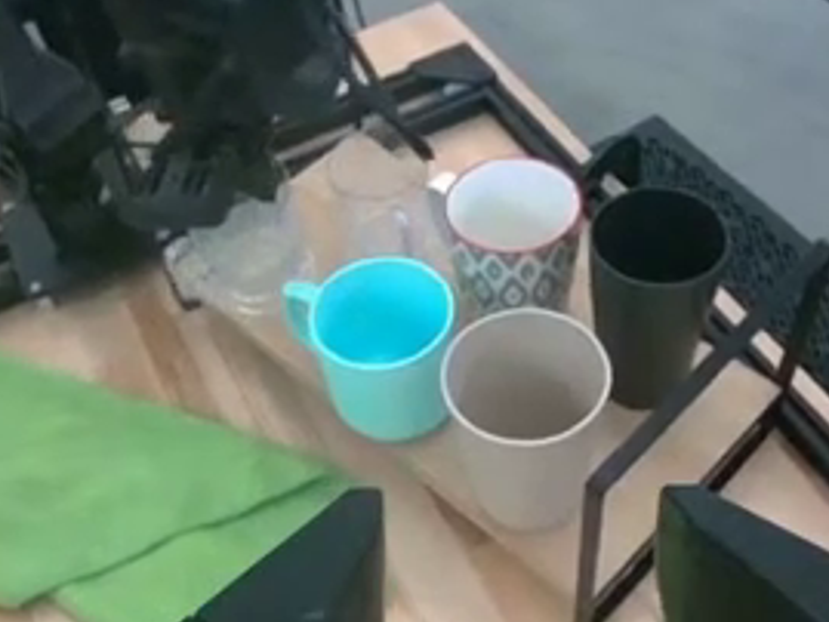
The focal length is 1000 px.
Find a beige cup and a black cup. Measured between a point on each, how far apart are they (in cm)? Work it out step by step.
Beige cup: pixel (528, 377), depth ≈ 55.8 cm
Black cup: pixel (657, 226), depth ≈ 58.8 cm
Offset across the image ≈ 11.8 cm
Depth offset = 58.8 − 55.8 = 3.0 cm
Total distance = √(offset across the image² + depth offset²) = √(11.8² + 3.0²) = 12.2 cm
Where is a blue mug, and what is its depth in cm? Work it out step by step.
Pixel: (371, 318)
Edge pixels: (355, 262), (412, 434)
Size in the image = √((412 − 355)² + (434 − 262)²) = 181 px
Actual size ≈ 11.2 cm
Depth = focal length × actual size / size in the image = 1000 × 11.2 / 181 = 61.9 cm
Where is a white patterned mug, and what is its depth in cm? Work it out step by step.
Pixel: (516, 207)
Edge pixels: (452, 238), (582, 233)
Size in the image = √((582 − 452)² + (238 − 233)²) = 130 px
Actual size ≈ 7.8 cm
Depth = focal length × actual size / size in the image = 1000 × 7.8 / 130 = 60.0 cm
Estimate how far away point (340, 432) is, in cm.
70.4
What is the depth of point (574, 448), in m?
0.506
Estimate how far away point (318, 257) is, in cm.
75.2
